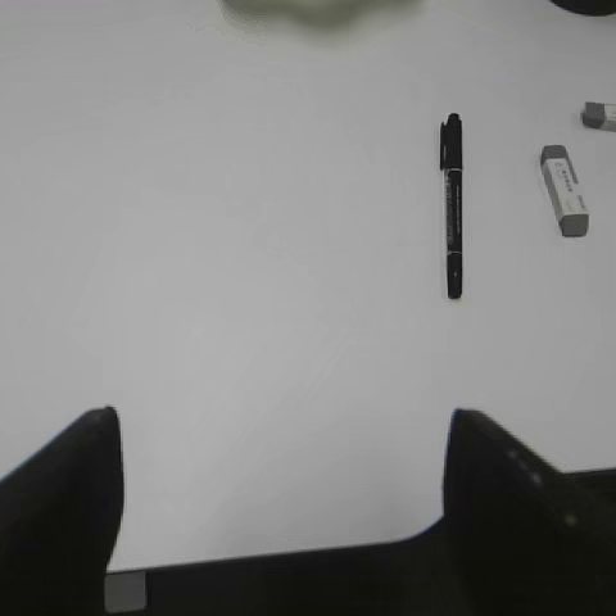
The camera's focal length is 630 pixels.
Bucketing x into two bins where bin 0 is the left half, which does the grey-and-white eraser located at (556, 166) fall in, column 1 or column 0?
column 1
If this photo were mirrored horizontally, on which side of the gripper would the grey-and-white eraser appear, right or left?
left
